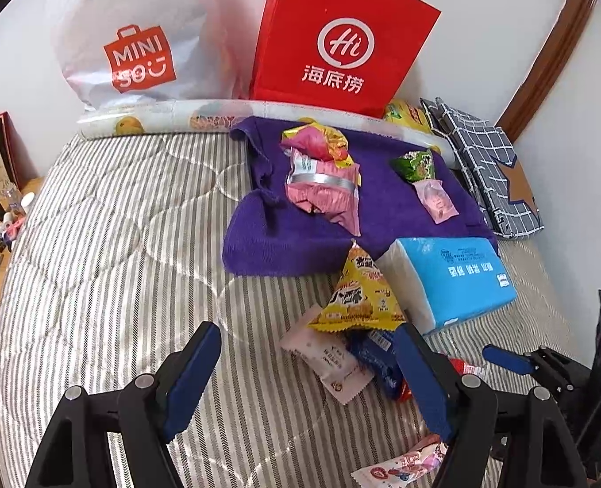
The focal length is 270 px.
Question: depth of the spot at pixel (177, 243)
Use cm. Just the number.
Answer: 23.5

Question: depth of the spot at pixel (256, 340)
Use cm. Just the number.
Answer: 20.1

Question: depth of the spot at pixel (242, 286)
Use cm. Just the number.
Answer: 22.7

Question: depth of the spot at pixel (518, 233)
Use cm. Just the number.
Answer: 38.2

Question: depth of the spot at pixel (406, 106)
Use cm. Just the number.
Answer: 49.1

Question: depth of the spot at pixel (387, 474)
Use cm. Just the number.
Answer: 13.0

